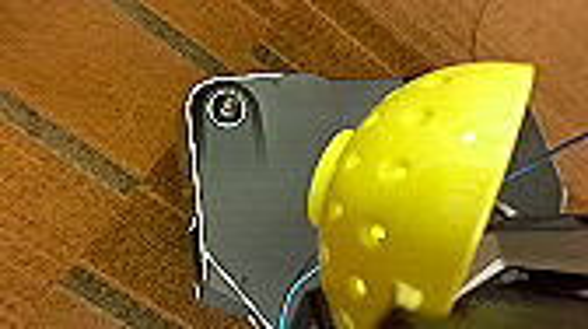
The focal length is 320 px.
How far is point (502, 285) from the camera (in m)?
0.257
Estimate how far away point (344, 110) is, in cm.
52.3
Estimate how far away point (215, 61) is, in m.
0.761
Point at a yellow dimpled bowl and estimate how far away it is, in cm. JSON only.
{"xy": [407, 173], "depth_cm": 8.3}
